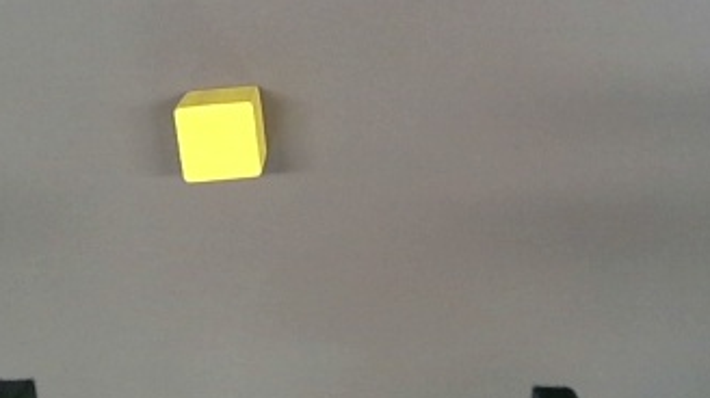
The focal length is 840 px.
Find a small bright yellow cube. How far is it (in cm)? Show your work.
Pixel: (219, 122)
Opposite edges: (178, 138), (262, 130)
Size in the image = sqrt((262 - 178)^2 + (138 - 130)^2) = 84 px
Physical size ≈ 5.2 cm
Depth = focal length * physical size / size in the image = 840 * 5.2 / 84 = 52.0 cm
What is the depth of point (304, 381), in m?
0.625
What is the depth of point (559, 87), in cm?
56.9
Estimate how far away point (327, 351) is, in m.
0.618
